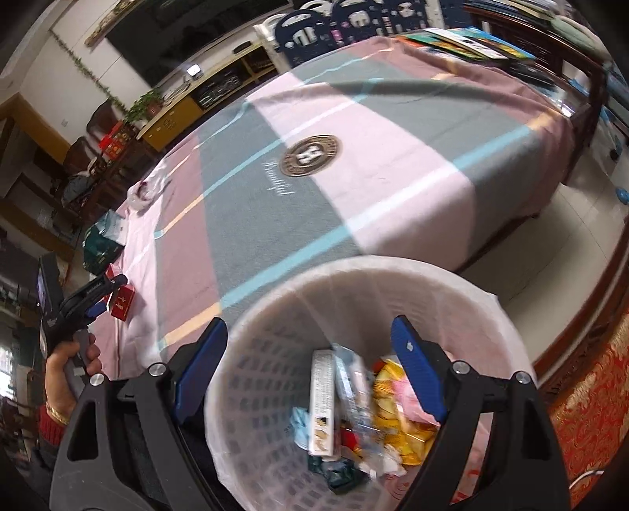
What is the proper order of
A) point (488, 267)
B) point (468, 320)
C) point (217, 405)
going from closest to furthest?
point (468, 320) → point (217, 405) → point (488, 267)

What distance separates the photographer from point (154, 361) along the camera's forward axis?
249mm

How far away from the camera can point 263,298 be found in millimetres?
215

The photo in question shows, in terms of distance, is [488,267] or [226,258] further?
[488,267]

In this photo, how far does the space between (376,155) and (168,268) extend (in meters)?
0.32

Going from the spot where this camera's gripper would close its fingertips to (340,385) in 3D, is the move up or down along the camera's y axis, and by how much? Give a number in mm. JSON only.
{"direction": "down", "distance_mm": 99}

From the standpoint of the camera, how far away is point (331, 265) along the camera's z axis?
0.20 meters

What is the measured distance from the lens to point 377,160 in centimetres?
24.8

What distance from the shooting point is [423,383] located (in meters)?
0.07

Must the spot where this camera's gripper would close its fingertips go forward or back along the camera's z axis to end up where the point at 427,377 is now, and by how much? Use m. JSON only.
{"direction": "back", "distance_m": 0.057}

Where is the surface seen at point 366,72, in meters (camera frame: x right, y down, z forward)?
(0.105, -0.349, 0.356)

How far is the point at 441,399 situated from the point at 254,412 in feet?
0.76

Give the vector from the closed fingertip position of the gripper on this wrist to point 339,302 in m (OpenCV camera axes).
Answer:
(0.024, 0.007, 0.088)

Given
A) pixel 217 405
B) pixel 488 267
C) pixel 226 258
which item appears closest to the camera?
pixel 217 405

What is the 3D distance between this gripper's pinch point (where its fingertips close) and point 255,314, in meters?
0.10

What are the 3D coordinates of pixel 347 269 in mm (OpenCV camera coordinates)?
(29, 11, 196)

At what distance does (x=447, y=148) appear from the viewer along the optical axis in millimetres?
219

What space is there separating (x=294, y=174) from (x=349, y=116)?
12.6 cm

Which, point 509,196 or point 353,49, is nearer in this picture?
point 509,196

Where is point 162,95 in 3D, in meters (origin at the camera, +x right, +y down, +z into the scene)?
(-1.599, -1.708, 1.800)

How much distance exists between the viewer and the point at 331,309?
0.733ft

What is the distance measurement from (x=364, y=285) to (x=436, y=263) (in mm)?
108

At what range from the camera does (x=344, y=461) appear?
0.20m

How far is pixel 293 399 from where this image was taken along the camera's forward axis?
28.2 cm

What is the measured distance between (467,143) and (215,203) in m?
0.34

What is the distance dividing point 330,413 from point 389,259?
0.582 ft

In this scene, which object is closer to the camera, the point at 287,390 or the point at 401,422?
the point at 401,422
